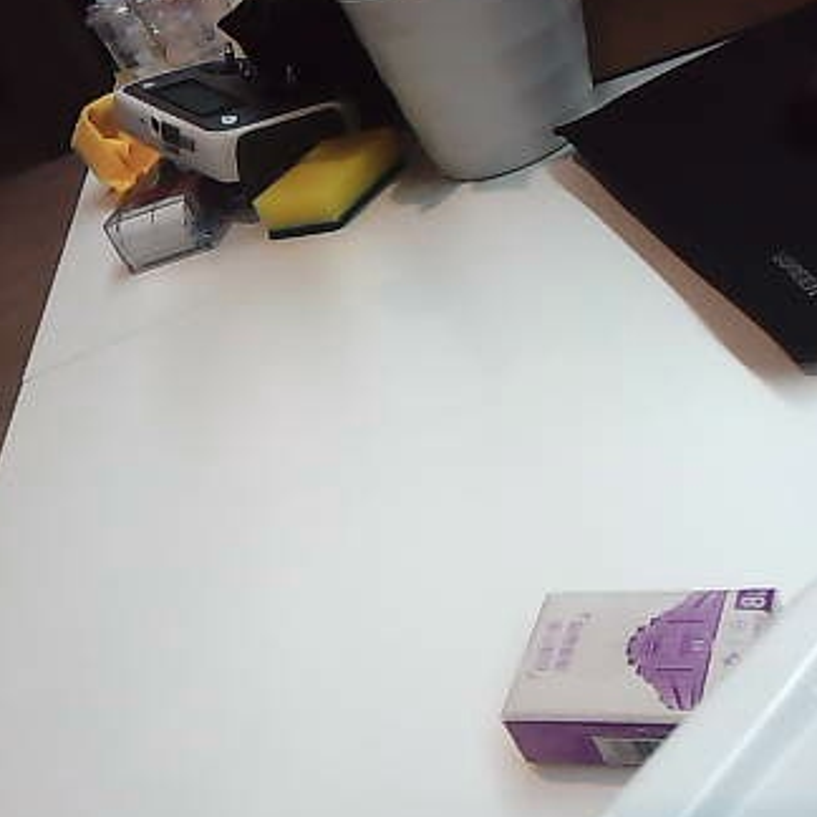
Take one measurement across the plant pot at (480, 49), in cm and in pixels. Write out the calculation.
Real size ≈ 12.8 cm
Edges: (396, 98), (580, 23)
Size in pixels = √((580 - 396)² + (98 - 23)²) = 199 px
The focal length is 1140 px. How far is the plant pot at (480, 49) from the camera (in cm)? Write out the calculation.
Depth = focal length · real size / size in pixels = 1140 · 12.8 / 199 = 73.3 cm
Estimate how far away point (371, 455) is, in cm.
54.5
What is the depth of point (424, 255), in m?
0.710
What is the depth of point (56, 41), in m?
4.520
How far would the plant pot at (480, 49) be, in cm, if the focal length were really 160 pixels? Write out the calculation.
Depth = focal length · real size / size in pixels = 160 · 12.8 / 199 = 10.3 cm
